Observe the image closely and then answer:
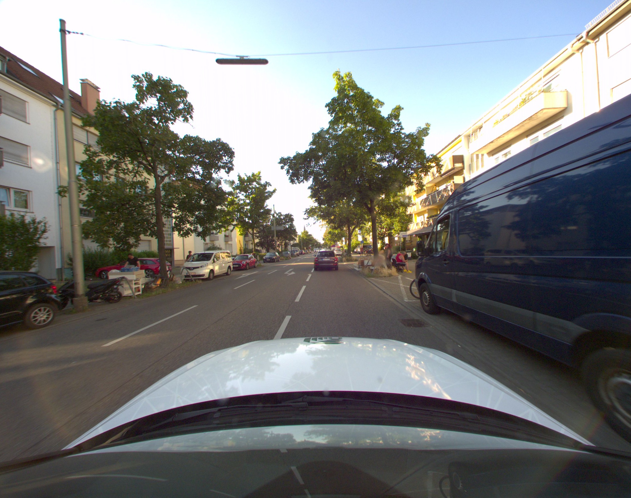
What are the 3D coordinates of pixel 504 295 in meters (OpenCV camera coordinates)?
(2.25, 0.58, 2.88)

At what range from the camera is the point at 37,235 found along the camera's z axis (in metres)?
9.05

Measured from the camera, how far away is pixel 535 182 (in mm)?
2471

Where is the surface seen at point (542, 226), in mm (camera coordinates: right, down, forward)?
(2257, -208, 2398)

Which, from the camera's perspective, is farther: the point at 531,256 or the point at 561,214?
the point at 531,256

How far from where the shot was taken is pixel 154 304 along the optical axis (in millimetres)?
7940

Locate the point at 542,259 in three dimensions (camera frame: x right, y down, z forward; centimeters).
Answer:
(220, 12, 233)

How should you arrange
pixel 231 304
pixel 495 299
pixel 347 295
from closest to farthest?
pixel 495 299 < pixel 231 304 < pixel 347 295

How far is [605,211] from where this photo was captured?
5.98 ft

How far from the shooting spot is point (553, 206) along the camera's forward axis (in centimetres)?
225

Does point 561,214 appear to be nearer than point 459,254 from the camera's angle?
Yes

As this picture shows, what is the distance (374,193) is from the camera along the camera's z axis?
11.8m

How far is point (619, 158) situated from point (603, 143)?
8.0 inches

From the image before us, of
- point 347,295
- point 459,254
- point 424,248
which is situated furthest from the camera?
point 347,295

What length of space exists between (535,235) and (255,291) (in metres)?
8.03

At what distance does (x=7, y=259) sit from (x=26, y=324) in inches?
191

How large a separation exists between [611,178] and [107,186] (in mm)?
12799

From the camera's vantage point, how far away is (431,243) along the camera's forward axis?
16.4ft

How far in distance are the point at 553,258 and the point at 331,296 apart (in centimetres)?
589

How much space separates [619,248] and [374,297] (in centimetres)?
574

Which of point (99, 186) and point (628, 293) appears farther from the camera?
point (99, 186)

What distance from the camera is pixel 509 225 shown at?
280cm

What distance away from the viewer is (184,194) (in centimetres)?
1069
